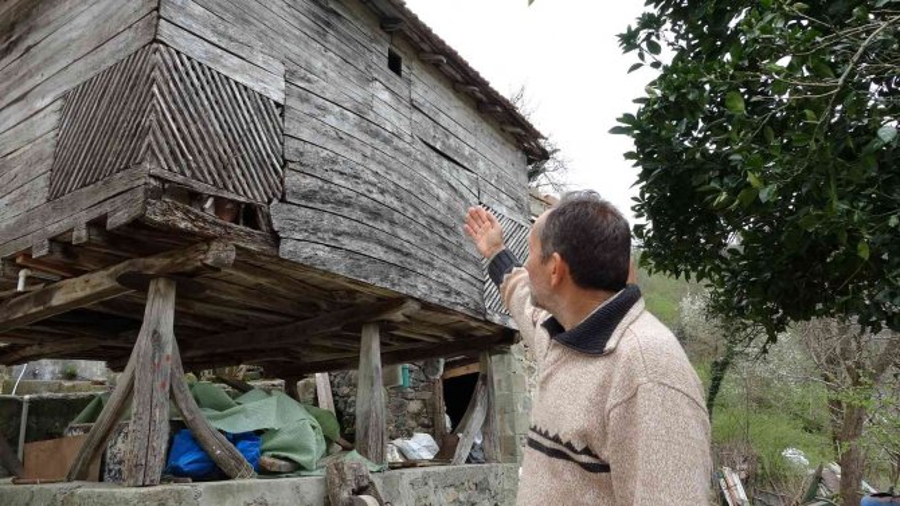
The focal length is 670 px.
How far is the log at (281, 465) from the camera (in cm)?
505.1
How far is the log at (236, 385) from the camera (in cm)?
697.7
